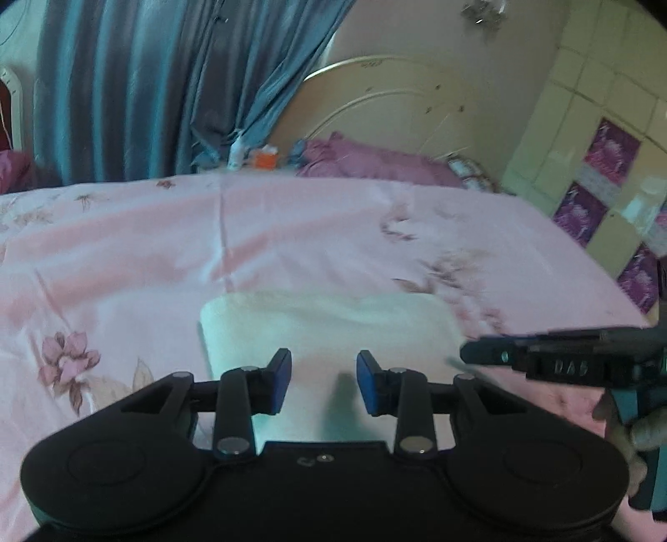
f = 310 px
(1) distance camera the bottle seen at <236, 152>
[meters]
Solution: 1.213m.
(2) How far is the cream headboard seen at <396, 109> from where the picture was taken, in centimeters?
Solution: 151.6cm.
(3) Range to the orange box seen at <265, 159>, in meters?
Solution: 1.288m.
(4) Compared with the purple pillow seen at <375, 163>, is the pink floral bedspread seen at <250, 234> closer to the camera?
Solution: Yes.
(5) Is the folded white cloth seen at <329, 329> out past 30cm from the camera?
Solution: No.
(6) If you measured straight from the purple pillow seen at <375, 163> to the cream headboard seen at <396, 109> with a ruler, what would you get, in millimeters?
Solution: 408mm.
